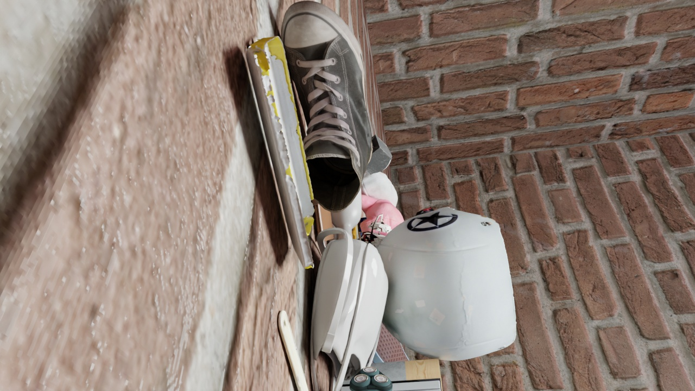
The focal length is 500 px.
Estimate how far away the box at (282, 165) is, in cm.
48.3
